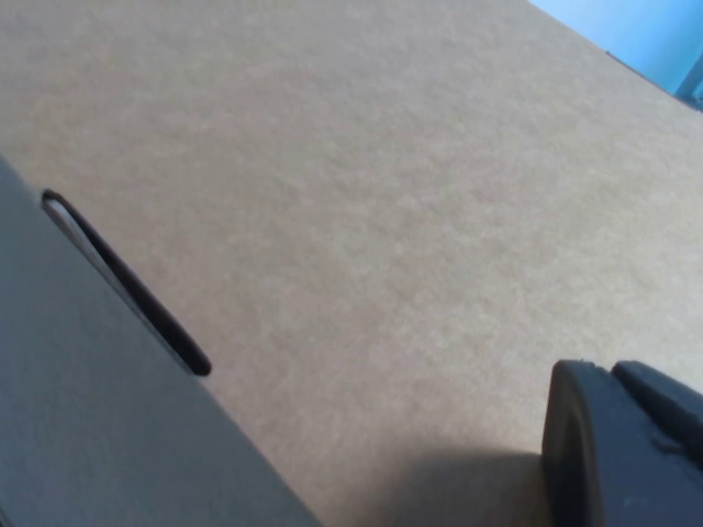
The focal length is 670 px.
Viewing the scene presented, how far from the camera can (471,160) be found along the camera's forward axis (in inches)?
7.61

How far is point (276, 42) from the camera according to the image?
0.206 meters

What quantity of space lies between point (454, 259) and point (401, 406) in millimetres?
48

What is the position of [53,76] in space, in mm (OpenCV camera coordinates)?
(-70, -45, 157)

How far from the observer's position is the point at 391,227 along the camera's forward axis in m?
0.158

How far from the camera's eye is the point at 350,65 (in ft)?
0.694

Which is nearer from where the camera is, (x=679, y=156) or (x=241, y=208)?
(x=241, y=208)

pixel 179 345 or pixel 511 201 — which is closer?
pixel 179 345

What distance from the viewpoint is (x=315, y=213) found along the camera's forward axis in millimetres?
153

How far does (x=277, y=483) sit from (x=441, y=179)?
10.3 centimetres

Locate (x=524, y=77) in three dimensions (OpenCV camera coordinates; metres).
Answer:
(0.063, -0.072, 0.250)

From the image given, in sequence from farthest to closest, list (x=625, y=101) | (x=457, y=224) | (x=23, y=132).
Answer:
(x=625, y=101) > (x=457, y=224) > (x=23, y=132)

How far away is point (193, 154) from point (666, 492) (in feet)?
0.386

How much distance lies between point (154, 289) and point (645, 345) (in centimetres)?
11.1

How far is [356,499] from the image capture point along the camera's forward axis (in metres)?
0.105

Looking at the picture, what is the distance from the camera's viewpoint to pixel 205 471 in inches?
4.33

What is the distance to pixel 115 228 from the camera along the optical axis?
5.09 inches

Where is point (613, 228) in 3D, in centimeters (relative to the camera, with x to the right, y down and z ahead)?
(7.4, -1.2, 19.1)

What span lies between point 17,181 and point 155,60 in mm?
63

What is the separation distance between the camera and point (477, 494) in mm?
113

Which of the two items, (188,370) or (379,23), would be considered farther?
(379,23)

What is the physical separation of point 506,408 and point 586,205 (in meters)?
0.089

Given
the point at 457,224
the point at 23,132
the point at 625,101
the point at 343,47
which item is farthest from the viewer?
the point at 625,101
